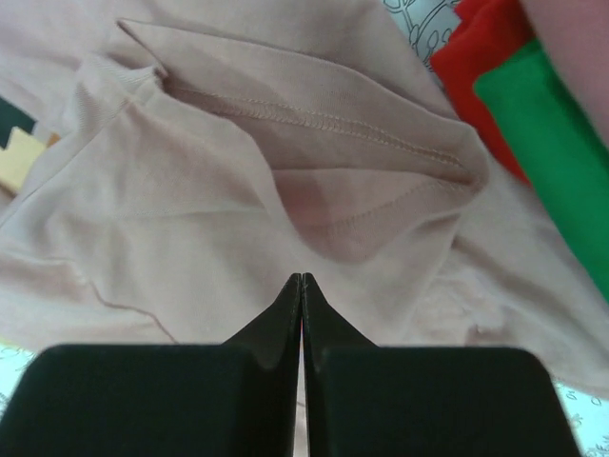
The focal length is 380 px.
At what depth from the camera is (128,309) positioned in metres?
0.186

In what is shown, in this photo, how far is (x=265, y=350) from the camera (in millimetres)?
74

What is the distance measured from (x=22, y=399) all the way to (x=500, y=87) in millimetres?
106

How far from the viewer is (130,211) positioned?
0.152 meters

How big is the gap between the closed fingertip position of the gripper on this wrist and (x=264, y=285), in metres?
0.037

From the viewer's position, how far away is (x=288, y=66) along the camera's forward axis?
0.133 metres

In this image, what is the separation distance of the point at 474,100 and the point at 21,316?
9.18 inches

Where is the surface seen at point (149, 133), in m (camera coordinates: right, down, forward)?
(-0.058, -0.037, 0.140)

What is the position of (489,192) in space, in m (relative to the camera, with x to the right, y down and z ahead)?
(0.069, -0.015, 0.140)

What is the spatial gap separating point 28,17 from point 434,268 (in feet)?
0.601

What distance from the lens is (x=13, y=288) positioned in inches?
7.00

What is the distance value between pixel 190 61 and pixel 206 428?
134 mm

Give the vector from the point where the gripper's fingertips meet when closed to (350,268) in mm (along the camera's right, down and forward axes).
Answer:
(22, -3, 18)

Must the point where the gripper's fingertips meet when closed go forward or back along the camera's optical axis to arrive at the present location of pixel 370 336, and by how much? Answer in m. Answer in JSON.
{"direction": "forward", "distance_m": 0.035}

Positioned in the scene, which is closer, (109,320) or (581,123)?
(581,123)

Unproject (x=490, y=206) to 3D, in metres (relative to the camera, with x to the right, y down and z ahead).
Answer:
(0.072, -0.010, 0.144)

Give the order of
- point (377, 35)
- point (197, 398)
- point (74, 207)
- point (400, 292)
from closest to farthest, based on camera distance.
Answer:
point (197, 398) → point (377, 35) → point (74, 207) → point (400, 292)

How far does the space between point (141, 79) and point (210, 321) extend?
4.56 inches

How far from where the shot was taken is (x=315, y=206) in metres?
0.159

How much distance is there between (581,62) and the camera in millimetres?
74

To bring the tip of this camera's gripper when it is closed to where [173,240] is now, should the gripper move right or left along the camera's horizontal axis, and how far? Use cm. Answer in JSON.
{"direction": "left", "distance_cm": 5.8}

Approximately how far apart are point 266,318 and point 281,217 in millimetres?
70

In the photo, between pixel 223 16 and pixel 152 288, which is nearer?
pixel 223 16

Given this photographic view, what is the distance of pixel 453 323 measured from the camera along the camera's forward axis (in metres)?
0.183

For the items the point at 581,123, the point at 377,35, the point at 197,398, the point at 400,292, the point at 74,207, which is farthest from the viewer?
the point at 400,292

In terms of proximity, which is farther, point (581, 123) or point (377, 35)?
point (377, 35)

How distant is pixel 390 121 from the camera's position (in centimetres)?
13.7
